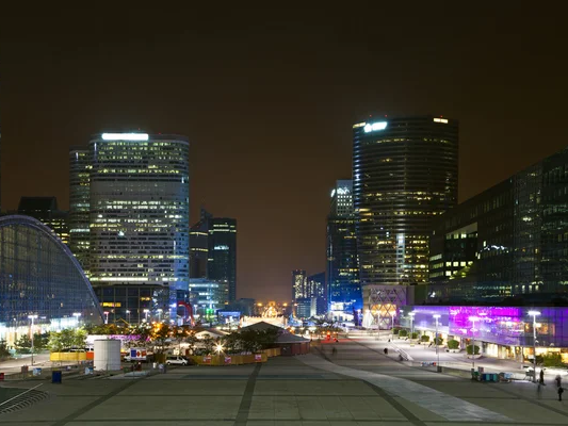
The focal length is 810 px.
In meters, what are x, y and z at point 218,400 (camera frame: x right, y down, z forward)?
(-4.65, 13.47, 58.19)

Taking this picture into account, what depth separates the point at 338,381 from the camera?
72.0 metres

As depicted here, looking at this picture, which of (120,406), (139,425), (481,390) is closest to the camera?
(139,425)

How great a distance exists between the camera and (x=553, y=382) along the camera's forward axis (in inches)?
2928

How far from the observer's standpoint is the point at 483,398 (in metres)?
60.7

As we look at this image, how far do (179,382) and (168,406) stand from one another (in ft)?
53.0

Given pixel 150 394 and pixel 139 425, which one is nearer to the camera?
pixel 139 425

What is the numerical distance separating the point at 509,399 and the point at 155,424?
2744 centimetres

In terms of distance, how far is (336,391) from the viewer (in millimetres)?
64342

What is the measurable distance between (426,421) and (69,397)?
27.5m

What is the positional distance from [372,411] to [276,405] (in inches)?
274

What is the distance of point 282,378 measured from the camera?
247 ft

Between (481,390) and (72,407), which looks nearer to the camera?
(72,407)

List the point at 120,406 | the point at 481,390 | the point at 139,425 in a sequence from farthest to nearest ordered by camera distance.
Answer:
the point at 481,390 > the point at 120,406 > the point at 139,425

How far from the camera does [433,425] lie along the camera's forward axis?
1887 inches

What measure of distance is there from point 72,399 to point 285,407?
53.8 feet

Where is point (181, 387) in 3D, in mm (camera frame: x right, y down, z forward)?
(-8529, 14532, 67751)

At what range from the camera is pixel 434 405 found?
56263 millimetres

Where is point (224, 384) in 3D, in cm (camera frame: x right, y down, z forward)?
(-510, 1471, 6946)

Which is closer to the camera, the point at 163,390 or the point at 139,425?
the point at 139,425

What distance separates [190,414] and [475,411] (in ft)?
61.3

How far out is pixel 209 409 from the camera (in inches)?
2120

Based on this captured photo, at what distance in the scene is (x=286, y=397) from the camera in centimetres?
6013
